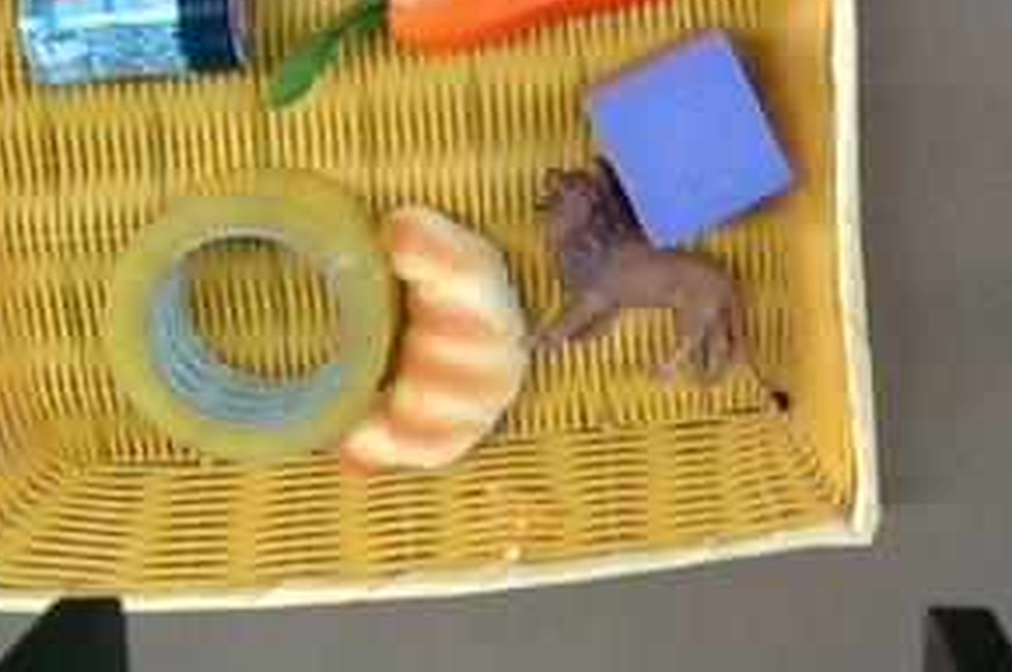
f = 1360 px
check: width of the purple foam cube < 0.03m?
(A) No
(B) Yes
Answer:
(A)
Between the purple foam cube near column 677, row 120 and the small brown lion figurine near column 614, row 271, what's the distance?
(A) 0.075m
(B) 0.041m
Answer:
(A)
